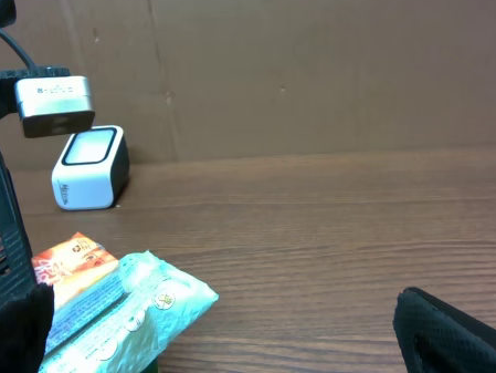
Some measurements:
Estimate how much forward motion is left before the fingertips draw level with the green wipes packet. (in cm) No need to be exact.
Approximately 6 centimeters.
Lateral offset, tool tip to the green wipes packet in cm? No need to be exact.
5 centimeters left.
